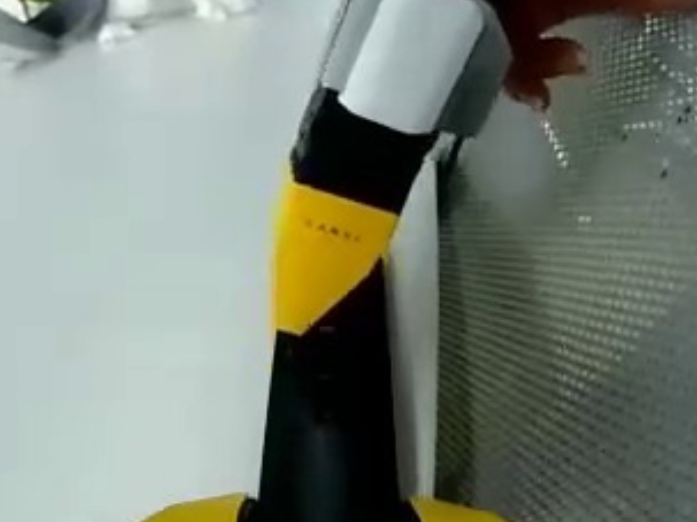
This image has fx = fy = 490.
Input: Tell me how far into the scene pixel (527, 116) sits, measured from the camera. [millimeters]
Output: 205 mm
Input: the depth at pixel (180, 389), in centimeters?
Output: 15.1 cm
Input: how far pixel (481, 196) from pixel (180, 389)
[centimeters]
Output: 15.6 cm
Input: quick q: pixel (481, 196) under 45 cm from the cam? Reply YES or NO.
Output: YES
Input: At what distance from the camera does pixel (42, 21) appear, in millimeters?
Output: 493 mm
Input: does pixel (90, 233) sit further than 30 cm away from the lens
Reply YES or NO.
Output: NO
